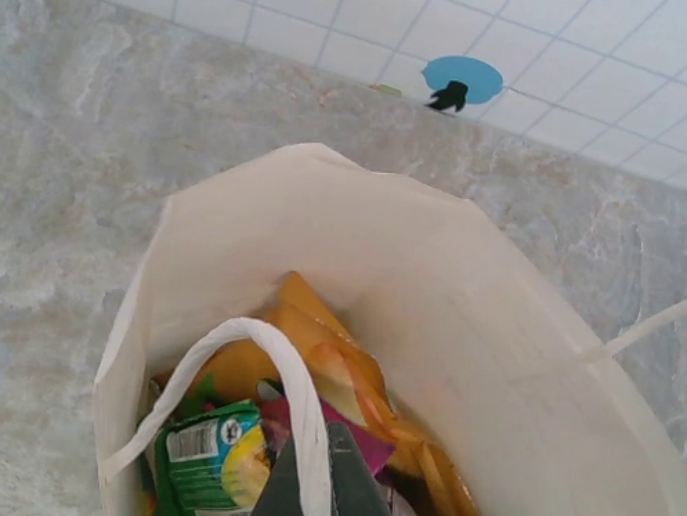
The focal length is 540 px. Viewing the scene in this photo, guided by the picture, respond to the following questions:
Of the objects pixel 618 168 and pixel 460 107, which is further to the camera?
pixel 618 168

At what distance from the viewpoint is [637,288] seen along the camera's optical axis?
0.593 metres

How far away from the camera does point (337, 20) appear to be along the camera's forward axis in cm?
53.6

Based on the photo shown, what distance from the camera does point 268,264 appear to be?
9.19 inches

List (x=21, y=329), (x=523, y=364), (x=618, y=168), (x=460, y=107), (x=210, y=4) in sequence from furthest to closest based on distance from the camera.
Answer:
(x=618, y=168) → (x=460, y=107) → (x=210, y=4) → (x=21, y=329) → (x=523, y=364)

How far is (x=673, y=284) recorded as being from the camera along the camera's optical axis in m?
0.616

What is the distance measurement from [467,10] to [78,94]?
364mm

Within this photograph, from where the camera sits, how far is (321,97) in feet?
1.799

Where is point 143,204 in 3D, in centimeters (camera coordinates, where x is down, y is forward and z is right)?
(-4.4, 43.2, -16.3)

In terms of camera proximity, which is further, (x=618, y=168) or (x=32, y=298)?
(x=618, y=168)

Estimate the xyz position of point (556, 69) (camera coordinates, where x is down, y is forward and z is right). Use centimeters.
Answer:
(-19.5, 57.5, 22.1)

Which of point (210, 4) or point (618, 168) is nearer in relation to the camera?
point (210, 4)

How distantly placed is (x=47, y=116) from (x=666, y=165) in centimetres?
69.5

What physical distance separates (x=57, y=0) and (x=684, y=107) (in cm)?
65.2

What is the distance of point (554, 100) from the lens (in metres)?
0.611

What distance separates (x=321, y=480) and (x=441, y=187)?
0.503 metres

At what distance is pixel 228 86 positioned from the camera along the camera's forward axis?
513 millimetres

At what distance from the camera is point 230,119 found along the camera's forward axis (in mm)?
498

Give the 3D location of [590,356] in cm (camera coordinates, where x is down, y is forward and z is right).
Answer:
(3.1, 17.4, 7.8)

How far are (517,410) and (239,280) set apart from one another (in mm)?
124

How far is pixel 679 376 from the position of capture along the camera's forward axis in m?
0.560

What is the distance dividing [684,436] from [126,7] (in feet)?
2.261

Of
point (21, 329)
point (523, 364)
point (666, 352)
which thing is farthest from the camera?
point (666, 352)
